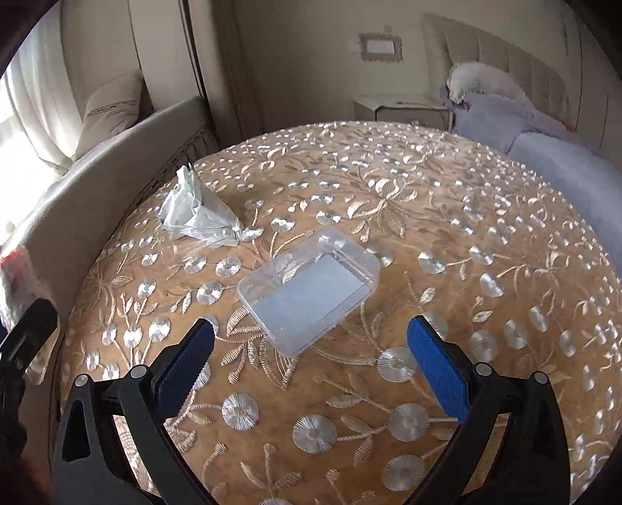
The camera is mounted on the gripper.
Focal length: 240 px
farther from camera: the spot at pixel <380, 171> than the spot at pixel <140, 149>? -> No.
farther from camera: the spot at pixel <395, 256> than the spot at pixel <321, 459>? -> Yes.
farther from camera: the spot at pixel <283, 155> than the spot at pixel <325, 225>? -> Yes.
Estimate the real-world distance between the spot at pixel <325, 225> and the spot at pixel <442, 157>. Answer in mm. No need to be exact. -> It's about 244 millimeters.
